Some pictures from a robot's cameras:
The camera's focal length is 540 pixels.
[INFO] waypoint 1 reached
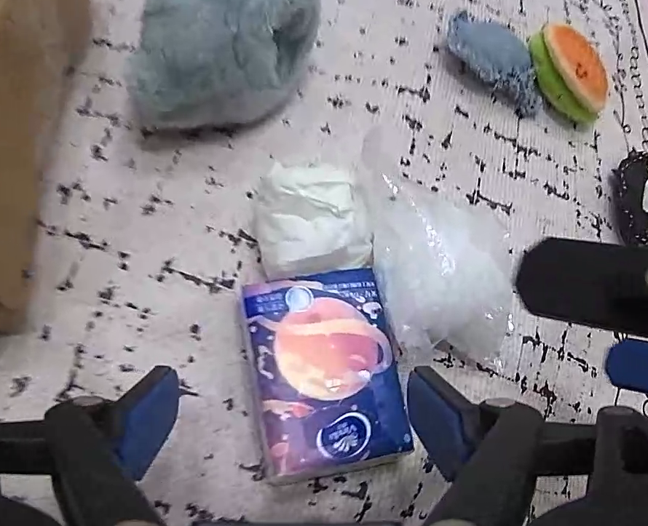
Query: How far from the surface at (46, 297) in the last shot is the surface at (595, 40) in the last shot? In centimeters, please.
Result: 39.5 centimeters
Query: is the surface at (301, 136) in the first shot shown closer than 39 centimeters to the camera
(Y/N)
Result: Y
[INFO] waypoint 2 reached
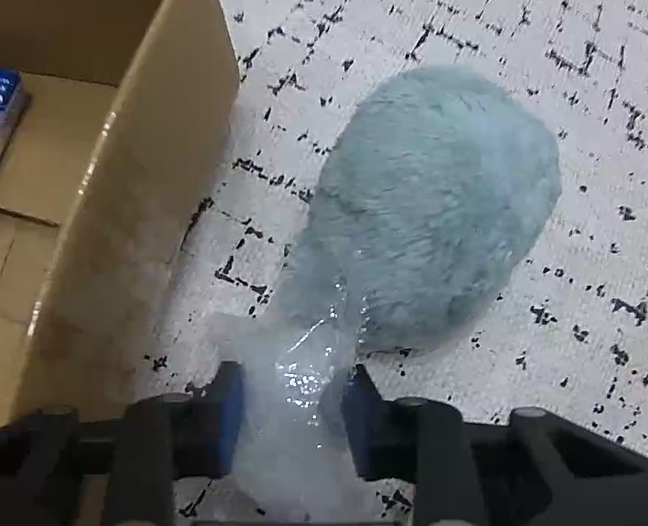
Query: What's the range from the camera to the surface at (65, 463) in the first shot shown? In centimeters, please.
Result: 7.4 centimeters
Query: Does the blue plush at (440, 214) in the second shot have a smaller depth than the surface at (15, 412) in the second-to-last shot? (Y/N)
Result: Y
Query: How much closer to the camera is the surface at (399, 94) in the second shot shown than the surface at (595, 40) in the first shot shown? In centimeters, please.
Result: 19.7 centimeters
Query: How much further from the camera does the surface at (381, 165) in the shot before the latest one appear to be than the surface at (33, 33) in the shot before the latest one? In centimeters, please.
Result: 7.1 centimeters
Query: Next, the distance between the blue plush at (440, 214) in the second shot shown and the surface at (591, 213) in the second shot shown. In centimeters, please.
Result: 11.7 centimeters
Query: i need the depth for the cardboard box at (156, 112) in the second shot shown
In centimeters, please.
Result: 13.8 centimeters
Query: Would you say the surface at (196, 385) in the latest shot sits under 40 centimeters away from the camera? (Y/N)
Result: Y
